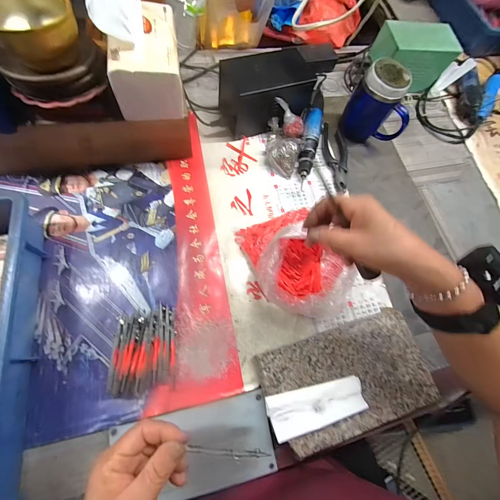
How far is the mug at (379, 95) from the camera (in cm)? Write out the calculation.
Edges: (381, 57), (381, 140)
Physical span across the line of sight ≈ 16.7 cm
Apparent span = 140 - 57 = 83 px
Focal length ≈ 250 px
Distance from the camera = focal length * physical span / apparent span = 250 * 16.7 / 83 = 50.3 cm
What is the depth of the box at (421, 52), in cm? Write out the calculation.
Edges: (385, 21), (443, 71)
Physical span across the line of sight ≈ 17.9 cm
Apparent span = sqrt((443 - 385)^2 + (71 - 21)^2) = 77 px
Distance from the camera = focal length * physical span / apparent span = 250 * 17.9 / 77 = 58.1 cm
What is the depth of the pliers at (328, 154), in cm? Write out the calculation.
Edges: (337, 128), (337, 192)
Physical span across the line of sight ≈ 13.2 cm
Apparent span = 192 - 128 = 64 px
Distance from the camera = focal length * physical span / apparent span = 250 * 13.2 / 64 = 51.6 cm
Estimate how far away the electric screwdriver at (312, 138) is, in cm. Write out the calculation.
Edges: (319, 76), (304, 179)
Physical span across the line of sight ≈ 22.0 cm
Apparent span = sqrt((319 - 304)^2 + (179 - 76)^2) = 104 px
Distance from the camera = focal length * physical span / apparent span = 250 * 22.0 / 104 = 52.9 cm
